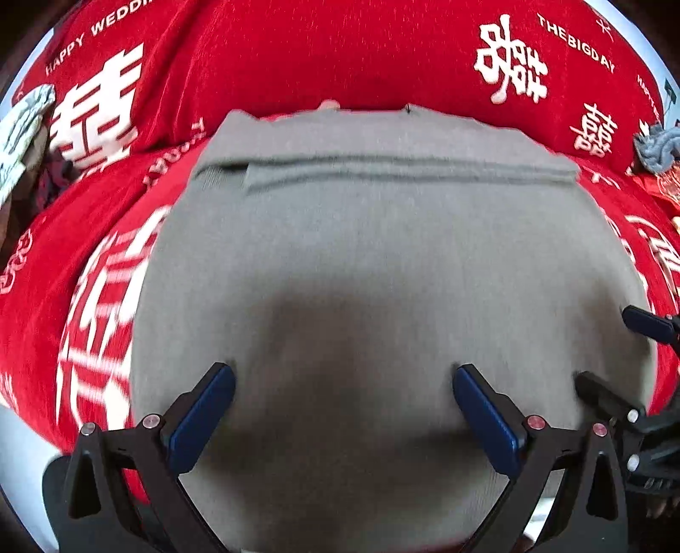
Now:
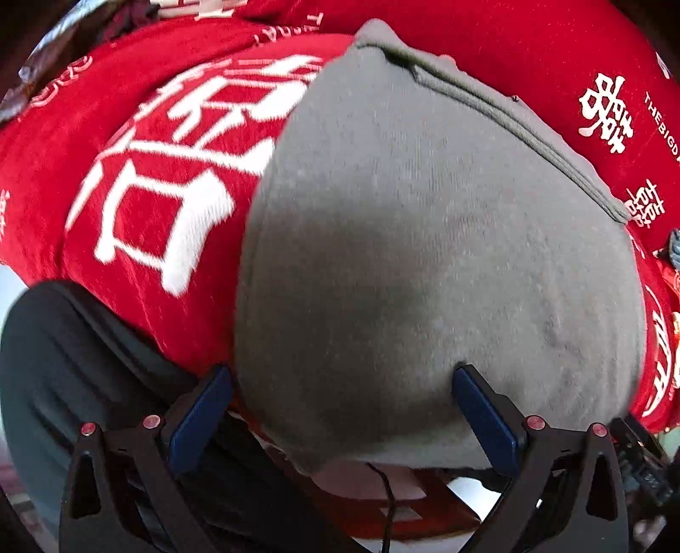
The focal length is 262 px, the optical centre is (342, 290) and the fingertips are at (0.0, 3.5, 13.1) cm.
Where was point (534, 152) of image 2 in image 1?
[410, 181]
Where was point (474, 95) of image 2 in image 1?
[315, 162]
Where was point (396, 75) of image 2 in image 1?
[230, 191]
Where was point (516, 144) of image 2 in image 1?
[383, 187]
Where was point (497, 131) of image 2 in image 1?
[353, 187]
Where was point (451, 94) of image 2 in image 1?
[285, 179]
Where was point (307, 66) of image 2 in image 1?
[158, 227]
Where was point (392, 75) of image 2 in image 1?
[226, 194]
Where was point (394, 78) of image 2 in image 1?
[228, 196]
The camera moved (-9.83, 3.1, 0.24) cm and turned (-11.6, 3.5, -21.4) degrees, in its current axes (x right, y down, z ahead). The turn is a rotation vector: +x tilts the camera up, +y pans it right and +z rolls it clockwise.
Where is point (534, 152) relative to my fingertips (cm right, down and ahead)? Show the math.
In image 1: (410, 181)
Lens distortion: too large to triangulate
Depth ≈ 15.8 cm
Right of the camera ≈ 16.7 cm
Down from the camera ≈ -12.0 cm
Offset = (right, down, depth) − fingertips = (16.7, -12.0, 15.8) − (0.0, 3.5, 13.1) = (16.7, -15.5, 2.7) cm
Is that point where the fingertips would close? no
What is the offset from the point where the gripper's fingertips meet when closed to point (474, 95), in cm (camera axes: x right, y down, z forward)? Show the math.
In image 1: (315, 162)
Lens distortion: too large to triangulate
Depth ≈ 15.4 cm
Right of the camera ≈ 11.1 cm
Down from the camera ≈ -16.4 cm
Offset = (right, down, depth) − fingertips = (11.1, -16.4, 15.4) − (0.0, 3.5, 13.1) = (11.1, -19.9, 2.3) cm
Is that point where the fingertips would close? no
